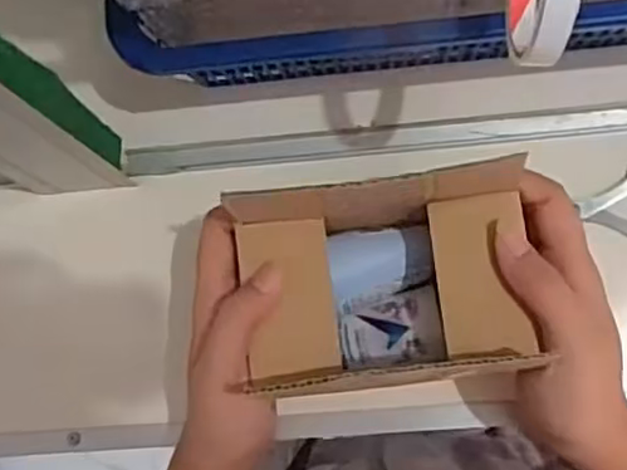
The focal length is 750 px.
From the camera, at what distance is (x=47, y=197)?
0.443 m

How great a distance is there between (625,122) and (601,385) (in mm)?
169

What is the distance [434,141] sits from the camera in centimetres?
44.1

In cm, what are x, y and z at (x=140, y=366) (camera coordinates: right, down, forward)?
(-9.9, 7.5, 43.1)

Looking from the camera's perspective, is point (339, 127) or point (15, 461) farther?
point (15, 461)

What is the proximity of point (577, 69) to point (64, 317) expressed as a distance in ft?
1.098

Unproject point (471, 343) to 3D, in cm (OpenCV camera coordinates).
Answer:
(7.0, 4.8, 33.5)

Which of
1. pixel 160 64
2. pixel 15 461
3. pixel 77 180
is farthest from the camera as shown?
pixel 15 461

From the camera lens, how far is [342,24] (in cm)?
39.7

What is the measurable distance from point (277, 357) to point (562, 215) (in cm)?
14.6

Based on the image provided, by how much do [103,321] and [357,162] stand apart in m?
0.173

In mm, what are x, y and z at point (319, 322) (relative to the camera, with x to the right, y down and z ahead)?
(3, 41, 357)

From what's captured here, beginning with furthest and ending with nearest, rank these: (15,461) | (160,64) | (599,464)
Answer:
(15,461) > (160,64) > (599,464)

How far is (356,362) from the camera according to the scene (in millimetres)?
381

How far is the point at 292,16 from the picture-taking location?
15.29 inches

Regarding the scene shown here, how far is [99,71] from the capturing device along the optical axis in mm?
460

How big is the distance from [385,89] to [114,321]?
20.8 cm

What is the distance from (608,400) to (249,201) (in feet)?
0.600

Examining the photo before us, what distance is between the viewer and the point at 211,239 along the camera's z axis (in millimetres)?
362

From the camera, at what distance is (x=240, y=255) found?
353 mm

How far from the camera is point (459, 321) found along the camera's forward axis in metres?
0.338

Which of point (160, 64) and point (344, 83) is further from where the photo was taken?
point (344, 83)

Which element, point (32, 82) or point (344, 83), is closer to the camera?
point (32, 82)
